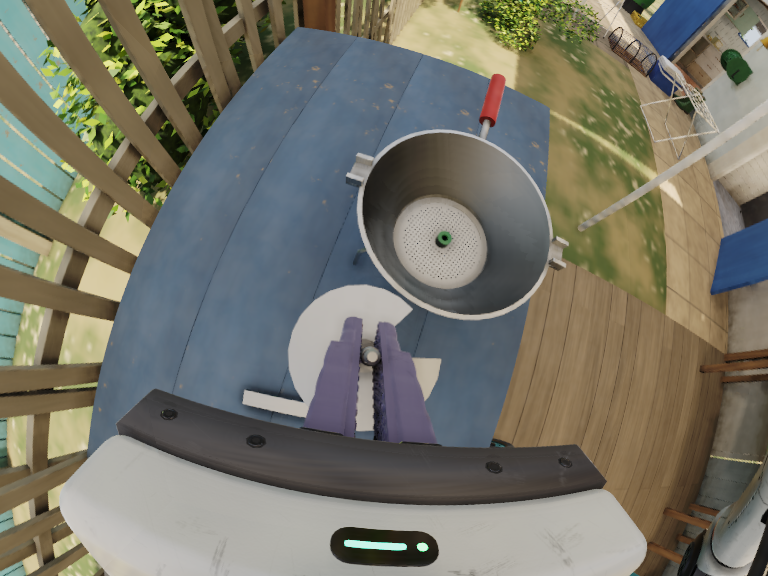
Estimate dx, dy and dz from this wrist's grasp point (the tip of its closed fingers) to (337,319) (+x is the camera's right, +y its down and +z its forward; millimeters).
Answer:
(-25, -7, 36)

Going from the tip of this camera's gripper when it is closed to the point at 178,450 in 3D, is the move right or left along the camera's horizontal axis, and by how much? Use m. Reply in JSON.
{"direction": "left", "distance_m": 0.034}

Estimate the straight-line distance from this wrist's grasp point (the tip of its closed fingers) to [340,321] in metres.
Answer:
0.04

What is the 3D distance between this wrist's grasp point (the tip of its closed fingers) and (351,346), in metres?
0.05

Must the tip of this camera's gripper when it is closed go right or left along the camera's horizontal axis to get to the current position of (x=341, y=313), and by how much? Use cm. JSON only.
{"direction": "left", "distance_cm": 2.2}

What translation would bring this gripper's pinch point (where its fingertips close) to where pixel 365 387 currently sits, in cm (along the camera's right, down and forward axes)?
(-0.3, 4.0, 1.4)

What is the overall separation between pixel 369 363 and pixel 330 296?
0.12 meters

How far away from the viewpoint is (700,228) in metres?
1.66

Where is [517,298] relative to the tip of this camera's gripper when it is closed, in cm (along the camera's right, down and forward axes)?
(14.6, -2.1, 9.3)

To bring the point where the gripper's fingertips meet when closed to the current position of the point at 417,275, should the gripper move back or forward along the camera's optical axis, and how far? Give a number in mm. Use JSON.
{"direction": "forward", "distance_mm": 170}

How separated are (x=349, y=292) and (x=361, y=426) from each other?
0.344 feet

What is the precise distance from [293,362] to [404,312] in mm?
97

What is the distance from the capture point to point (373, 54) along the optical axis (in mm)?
518

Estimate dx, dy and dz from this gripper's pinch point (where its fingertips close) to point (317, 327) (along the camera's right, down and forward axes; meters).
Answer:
(-0.041, -0.001, 0.031)

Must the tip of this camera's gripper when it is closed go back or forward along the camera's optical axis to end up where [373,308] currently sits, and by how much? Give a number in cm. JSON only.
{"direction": "forward", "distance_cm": 4.4}

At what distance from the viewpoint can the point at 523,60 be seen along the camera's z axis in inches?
67.51

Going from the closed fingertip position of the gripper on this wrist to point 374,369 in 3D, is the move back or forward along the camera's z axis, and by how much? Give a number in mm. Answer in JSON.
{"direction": "back", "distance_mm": 31}

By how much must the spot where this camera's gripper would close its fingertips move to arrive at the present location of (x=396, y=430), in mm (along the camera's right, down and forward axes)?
(15, 14, -111)

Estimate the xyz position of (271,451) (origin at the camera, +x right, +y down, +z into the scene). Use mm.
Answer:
(-25, 37, 61)

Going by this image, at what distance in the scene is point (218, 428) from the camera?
62 mm
